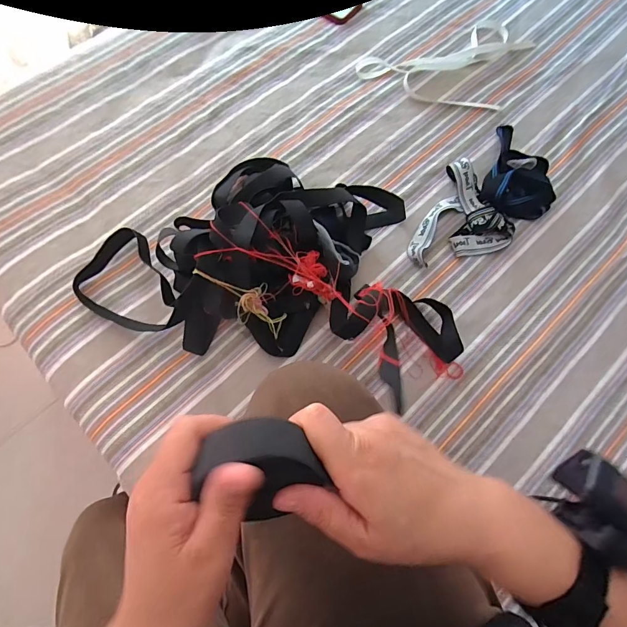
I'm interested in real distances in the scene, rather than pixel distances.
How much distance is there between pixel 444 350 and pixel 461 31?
634 mm

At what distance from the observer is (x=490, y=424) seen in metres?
0.536

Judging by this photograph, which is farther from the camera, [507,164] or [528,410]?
[507,164]

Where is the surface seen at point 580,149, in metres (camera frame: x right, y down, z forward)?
(0.458, -0.281, 0.669)

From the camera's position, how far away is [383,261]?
1.961 feet

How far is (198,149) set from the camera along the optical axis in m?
0.651

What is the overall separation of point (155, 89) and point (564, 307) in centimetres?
76.4

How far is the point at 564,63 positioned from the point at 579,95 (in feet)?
0.276

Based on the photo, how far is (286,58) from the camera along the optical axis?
719 millimetres

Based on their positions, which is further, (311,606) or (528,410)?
(528,410)

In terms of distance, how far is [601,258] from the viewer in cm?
62.1

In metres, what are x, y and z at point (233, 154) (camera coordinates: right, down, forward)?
(-0.134, -0.266, 0.653)

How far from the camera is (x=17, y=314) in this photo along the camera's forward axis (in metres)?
0.546

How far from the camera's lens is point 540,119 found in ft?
2.263

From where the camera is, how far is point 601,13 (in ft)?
2.575

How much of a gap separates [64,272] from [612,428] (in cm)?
80.6

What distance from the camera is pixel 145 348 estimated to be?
1.776 feet

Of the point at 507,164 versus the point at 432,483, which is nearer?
the point at 432,483

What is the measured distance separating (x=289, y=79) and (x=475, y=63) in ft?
1.130

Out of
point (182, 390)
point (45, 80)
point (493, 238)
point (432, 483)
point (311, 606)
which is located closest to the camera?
point (432, 483)

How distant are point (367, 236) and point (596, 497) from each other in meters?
0.443

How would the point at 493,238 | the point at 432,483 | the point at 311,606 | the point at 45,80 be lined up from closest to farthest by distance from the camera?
1. the point at 432,483
2. the point at 311,606
3. the point at 493,238
4. the point at 45,80

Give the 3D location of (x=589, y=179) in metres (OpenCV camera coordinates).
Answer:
(0.460, -0.223, 0.649)
